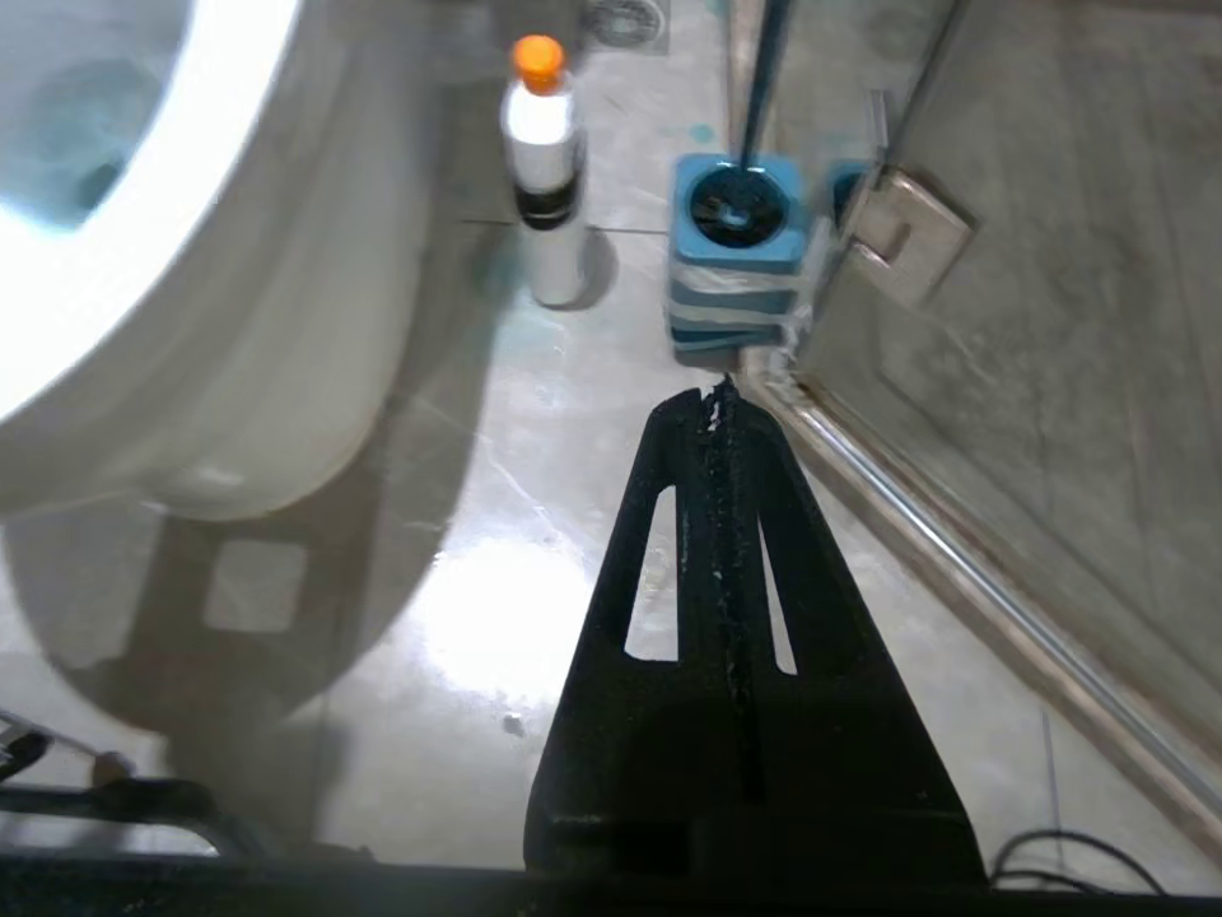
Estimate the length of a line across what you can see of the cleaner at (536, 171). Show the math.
Real span: about 5.4 cm
Edge pixels: (512, 175), (582, 164)
Span in pixels = sqrt((582 - 512)^2 + (175 - 164)^2) = 71 px
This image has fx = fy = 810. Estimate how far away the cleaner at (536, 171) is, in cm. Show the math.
Depth = focal length * real span / span in pixels = 810 * 5.4 / 71 = 61.6 cm
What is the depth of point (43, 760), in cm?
64.7
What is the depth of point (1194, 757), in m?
0.610
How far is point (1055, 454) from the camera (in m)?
0.509
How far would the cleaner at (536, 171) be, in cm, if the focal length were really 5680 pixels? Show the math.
Depth = focal length * real span / span in pixels = 5680 * 5.4 / 71 = 432.0 cm
